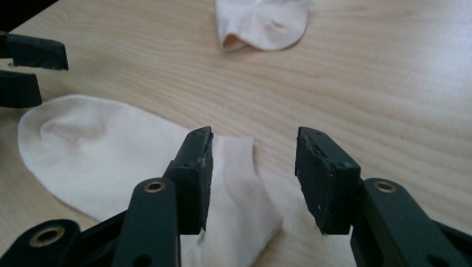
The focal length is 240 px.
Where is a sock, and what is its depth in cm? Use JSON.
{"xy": [259, 23], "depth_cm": 21.2}
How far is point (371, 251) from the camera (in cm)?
6.2
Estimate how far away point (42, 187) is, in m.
0.18
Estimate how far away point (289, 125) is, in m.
0.16
